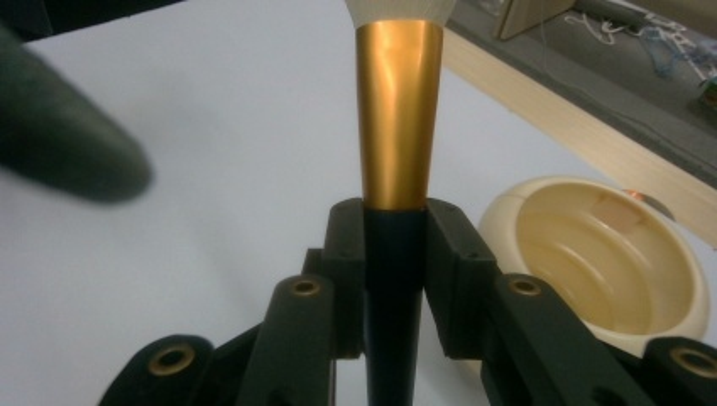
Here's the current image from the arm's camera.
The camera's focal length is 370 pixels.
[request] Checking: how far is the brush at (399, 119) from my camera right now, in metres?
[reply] 0.078 metres, roughly.
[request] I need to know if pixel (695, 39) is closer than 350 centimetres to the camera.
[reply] yes
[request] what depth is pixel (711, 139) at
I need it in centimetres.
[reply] The camera is 144.5 centimetres from pixel (711, 139).
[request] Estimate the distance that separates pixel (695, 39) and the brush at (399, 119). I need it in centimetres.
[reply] Straight line: 254.7 centimetres.
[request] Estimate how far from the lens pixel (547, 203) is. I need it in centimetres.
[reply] I'd estimate 20.5 centimetres.
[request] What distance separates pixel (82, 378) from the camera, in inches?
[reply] It's roughly 8.6 inches from the lens.
